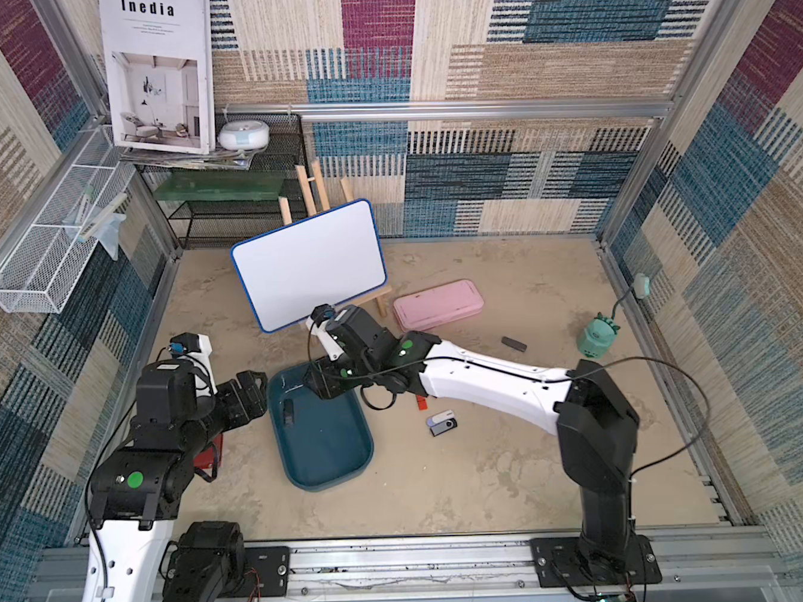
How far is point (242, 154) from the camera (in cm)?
80.4
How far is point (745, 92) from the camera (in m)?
0.796
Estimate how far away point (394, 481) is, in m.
0.841
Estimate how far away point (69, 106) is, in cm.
86.9
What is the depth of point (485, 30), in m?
0.854
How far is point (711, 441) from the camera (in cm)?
91.2
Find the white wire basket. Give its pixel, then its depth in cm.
(39, 274), 71.5 cm
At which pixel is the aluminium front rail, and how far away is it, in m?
(461, 583), 0.743 m
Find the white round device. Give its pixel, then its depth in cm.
(240, 134), 88.8 cm
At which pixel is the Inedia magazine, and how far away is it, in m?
(160, 35), 0.772 m
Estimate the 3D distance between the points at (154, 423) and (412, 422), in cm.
54.4
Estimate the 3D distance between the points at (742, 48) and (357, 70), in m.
0.693
